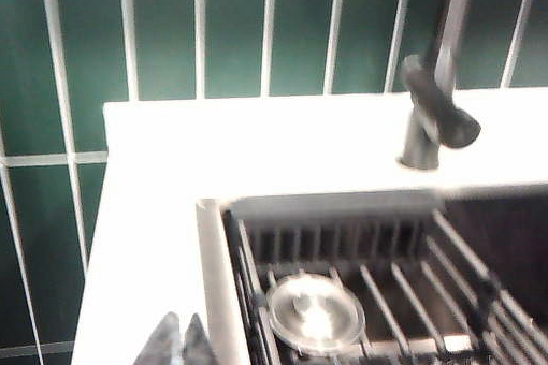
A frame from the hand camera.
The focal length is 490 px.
Question: What does the round metal disc at (315,316) measure across? Answer in a sentence.
Answer: The round metal disc at (315,316) is approximately 8.1 centimetres in width.

Question: Along the viewing direction, how far away is the round metal disc at (315,316)? Answer in a sentence.
Answer: The distance between the camera and the round metal disc at (315,316) comes out to 41.3 centimetres.

